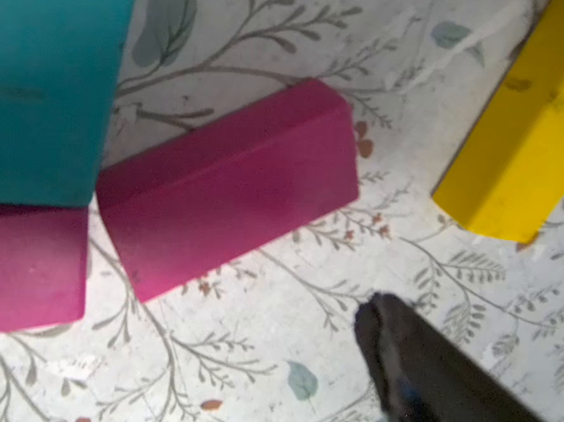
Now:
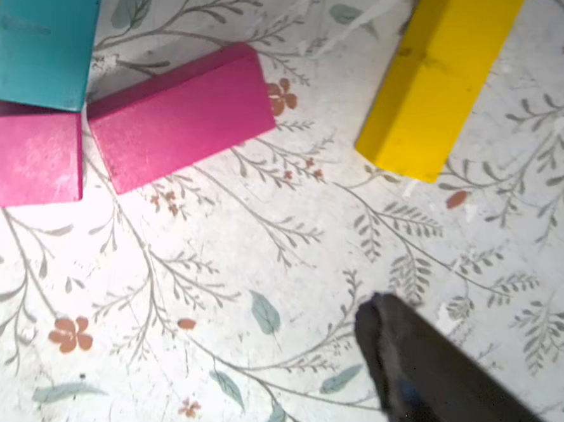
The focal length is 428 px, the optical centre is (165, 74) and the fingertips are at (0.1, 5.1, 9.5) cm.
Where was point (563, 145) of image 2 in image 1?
out of view
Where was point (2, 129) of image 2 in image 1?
out of view
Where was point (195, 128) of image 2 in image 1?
[252, 210]
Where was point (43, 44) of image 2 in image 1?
[31, 113]
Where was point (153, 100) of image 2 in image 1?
[195, 177]
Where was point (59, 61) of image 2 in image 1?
[58, 138]
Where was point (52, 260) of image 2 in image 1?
[43, 364]
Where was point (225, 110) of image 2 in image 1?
[297, 184]
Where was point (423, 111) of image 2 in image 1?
[536, 163]
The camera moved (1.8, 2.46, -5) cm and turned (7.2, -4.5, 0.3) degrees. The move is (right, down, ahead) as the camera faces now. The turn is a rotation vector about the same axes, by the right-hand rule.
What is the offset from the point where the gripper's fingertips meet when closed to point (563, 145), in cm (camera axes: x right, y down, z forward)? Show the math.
Match in image 1: out of view, so can't triangulate
Estimated depth ~ 19.5 cm
Right of the camera ~ 18.2 cm
Down from the camera ~ 3.0 cm
Offset = (right, down, depth) - fingertips = (18.2, 3.0, 19.5) - (0.1, 5.1, 9.5) = (18.1, -2.1, 10.0) cm
Between the fingers? no
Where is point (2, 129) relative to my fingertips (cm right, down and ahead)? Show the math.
Match in image 1: out of view, so can't triangulate
Estimated depth ~ 13.0 cm
Right of the camera = (x - centre x) * depth / focal length = (2 - 165) * 13.0 / 428 = -5.0 cm
Down from the camera = (y - centre y) * depth / focal length = (129 - 74) * 13.0 / 428 = 1.7 cm
Offset = (right, down, depth) - fingertips = (-5.0, 1.7, 13.0) - (0.1, 5.1, 9.5) = (-5.1, -3.4, 3.5) cm
Between the fingers? no
